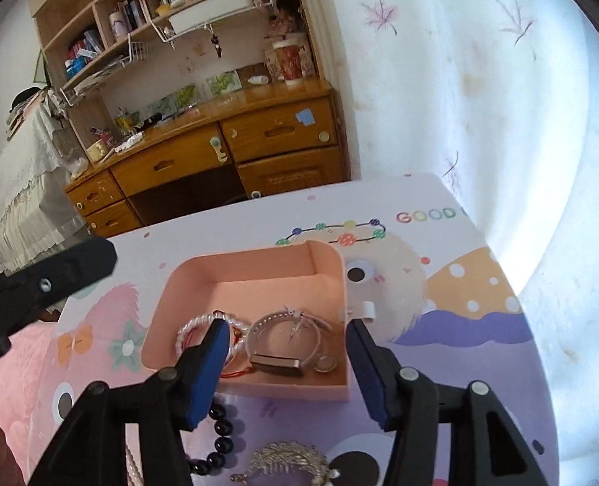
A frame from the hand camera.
How far is it from the table at (454, 303) over to the pink tray at (244, 268)? Give it in meters. Reply in plain English.
In the real scene, the table at (454, 303) and the pink tray at (244, 268) are separated by 0.213 m, point to point.
How far is it from the gold filigree brooch at (286, 474) over to point (464, 358)? Give it in meters. Reply in plain English.
In the real scene, the gold filigree brooch at (286, 474) and point (464, 358) are separated by 0.170 m, point to point.
How far is it from point (377, 469) over to point (406, 307)? Give it in meters. Reply in plain English.
In the real scene, point (377, 469) and point (406, 307) are separated by 0.144 m, point to point.
How far is it from point (247, 102) over to point (193, 445)? Give it in meters. Reply in plain English.
In the real scene, point (247, 102) and point (193, 445) are separated by 0.839 m, point to point.
How far is it from point (382, 221) over to point (369, 353)? Give it in meters. Reply in plain English.
In the real scene, point (382, 221) and point (369, 353) are separated by 0.238 m, point to point.
Point (369, 353) closer than 0.065 m to the lens?
No
